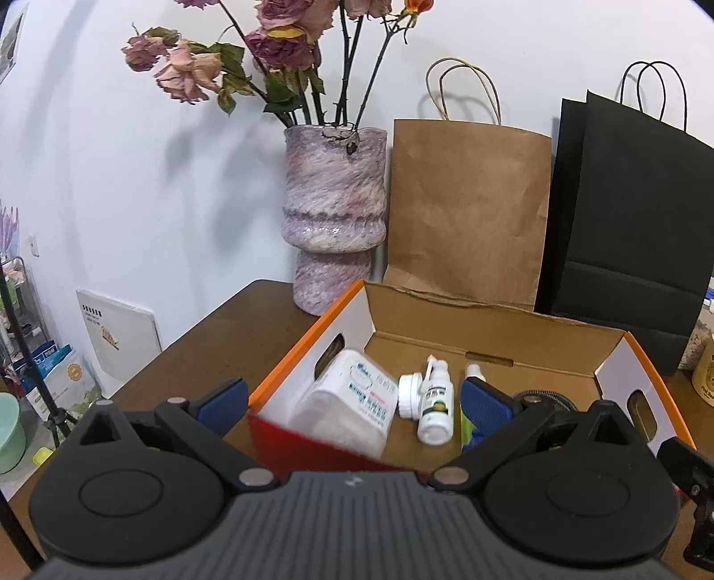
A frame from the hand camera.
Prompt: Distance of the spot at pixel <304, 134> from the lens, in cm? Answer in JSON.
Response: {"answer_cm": 33.6}

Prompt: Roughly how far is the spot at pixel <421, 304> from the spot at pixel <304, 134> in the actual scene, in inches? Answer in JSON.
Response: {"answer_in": 9.2}

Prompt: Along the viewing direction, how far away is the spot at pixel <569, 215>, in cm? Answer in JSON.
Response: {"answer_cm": 31.7}

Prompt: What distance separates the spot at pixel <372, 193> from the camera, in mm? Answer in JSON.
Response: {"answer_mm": 379}

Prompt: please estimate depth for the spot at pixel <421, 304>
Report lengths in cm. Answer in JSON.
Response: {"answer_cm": 37.4}

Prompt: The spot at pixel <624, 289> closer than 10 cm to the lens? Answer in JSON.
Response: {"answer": false}

